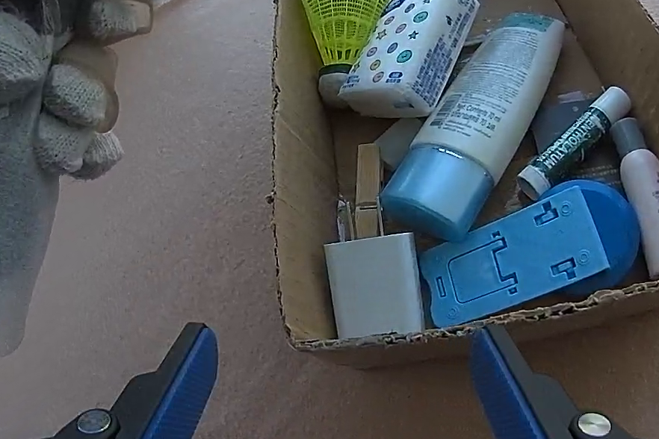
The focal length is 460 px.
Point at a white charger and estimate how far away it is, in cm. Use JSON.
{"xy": [373, 287], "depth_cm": 18.0}
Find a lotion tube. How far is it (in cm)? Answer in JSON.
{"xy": [483, 110], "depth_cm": 19.5}
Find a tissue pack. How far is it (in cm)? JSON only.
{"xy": [415, 47], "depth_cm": 20.5}
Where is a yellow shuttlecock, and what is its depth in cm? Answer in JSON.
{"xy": [343, 13], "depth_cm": 24.6}
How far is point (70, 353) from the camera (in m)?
0.279
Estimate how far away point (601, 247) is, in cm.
15.7
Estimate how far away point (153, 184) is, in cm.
31.6
